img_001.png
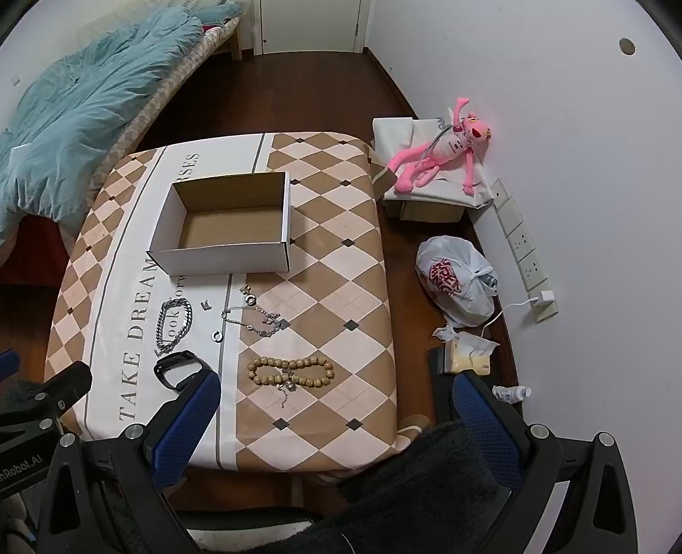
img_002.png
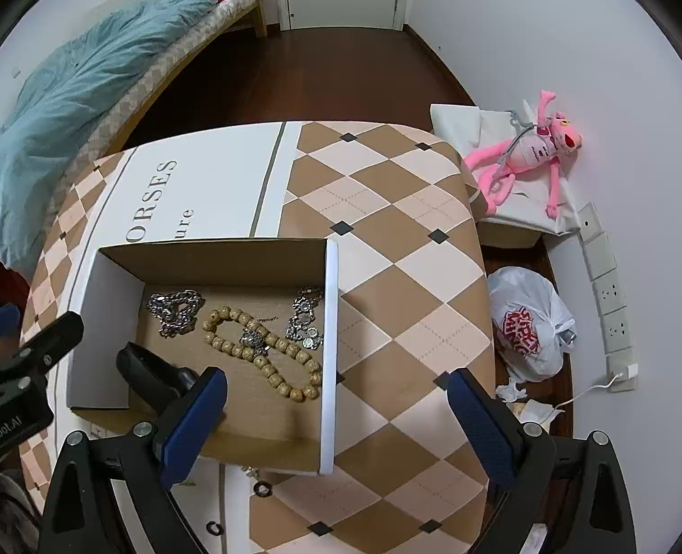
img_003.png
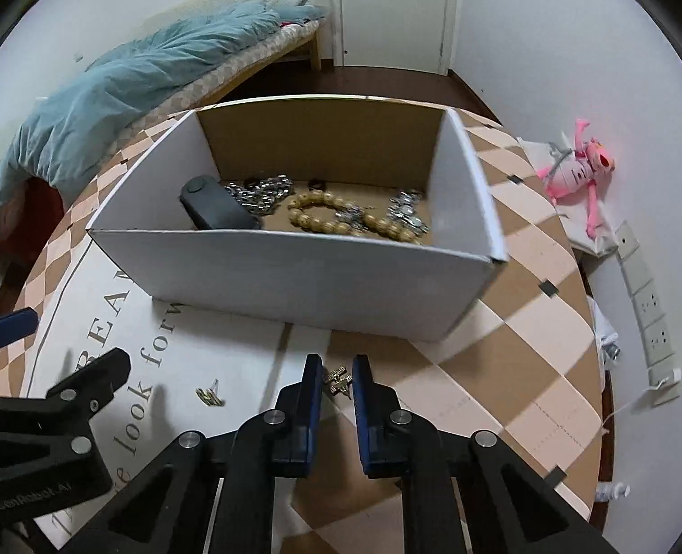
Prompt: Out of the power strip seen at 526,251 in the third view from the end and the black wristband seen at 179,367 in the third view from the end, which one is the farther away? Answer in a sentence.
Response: Of the power strip seen at 526,251 in the third view from the end and the black wristband seen at 179,367 in the third view from the end, the more distant from the viewpoint is the power strip.

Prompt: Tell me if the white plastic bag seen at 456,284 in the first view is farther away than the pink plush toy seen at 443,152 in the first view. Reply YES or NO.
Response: NO

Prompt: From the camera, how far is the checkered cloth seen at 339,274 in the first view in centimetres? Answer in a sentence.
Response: The range from the camera to the checkered cloth seen at 339,274 in the first view is 37.0 centimeters.

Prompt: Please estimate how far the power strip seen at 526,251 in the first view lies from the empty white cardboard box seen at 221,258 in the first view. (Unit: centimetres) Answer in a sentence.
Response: The empty white cardboard box seen at 221,258 in the first view lies at a distance from the power strip seen at 526,251 in the first view of about 74.3 centimeters.

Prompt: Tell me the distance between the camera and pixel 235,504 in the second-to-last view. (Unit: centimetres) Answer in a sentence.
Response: The scene depth at pixel 235,504 in the second-to-last view is 14.4 centimeters.

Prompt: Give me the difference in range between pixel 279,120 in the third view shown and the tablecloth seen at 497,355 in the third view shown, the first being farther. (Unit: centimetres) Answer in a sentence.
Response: From the viewpoint, pixel 279,120 in the third view shown is farther than the tablecloth seen at 497,355 in the third view shown by approximately 3.5 centimeters.

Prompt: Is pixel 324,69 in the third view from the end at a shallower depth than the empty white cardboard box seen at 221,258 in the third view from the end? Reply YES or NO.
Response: NO

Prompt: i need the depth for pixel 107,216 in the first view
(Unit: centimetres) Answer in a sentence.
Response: As far as I can tell, pixel 107,216 in the first view is 38.3 centimeters from the camera.

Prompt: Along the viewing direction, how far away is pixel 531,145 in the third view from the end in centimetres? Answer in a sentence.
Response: The scene depth at pixel 531,145 in the third view from the end is 55.9 centimeters.

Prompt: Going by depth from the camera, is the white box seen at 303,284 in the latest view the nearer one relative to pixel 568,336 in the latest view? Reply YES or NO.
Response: YES

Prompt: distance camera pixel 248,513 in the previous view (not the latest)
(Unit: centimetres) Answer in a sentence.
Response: From where the picture was taken, pixel 248,513 in the previous view (not the latest) is about 14.1 centimeters away.

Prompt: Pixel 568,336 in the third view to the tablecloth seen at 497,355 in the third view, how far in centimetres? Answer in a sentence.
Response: The segment joining pixel 568,336 in the third view and the tablecloth seen at 497,355 in the third view has a length of 6.2 centimeters.

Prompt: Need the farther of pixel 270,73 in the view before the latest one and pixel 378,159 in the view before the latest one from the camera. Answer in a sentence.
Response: When pixel 270,73 in the view before the latest one and pixel 378,159 in the view before the latest one are compared by camera distance, the farther is pixel 270,73 in the view before the latest one.

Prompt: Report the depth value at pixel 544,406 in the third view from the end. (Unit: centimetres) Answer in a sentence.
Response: Pixel 544,406 in the third view from the end has a depth from the camera of 54.8 centimeters.

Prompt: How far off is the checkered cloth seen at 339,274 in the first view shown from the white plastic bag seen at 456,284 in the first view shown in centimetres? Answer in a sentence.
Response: Going straight from the white plastic bag seen at 456,284 in the first view shown to the checkered cloth seen at 339,274 in the first view shown covers 44.6 centimeters.

